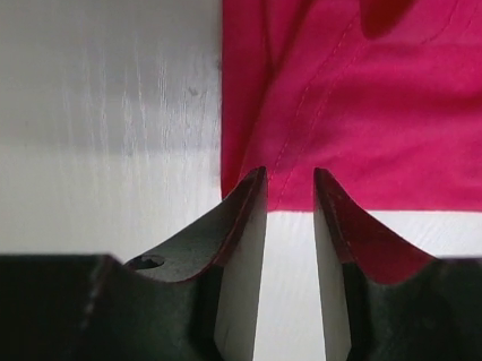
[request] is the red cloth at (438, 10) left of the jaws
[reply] No
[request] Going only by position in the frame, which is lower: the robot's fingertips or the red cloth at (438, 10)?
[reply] The robot's fingertips
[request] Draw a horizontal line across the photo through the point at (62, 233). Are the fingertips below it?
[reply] No
